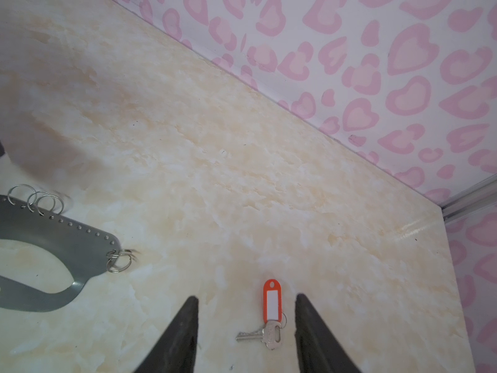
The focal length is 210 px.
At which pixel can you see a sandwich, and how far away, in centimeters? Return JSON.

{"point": null, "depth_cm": null}

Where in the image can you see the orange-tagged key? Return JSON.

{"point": [271, 303]}

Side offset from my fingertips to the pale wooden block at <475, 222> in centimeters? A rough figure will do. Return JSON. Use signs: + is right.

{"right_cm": null}

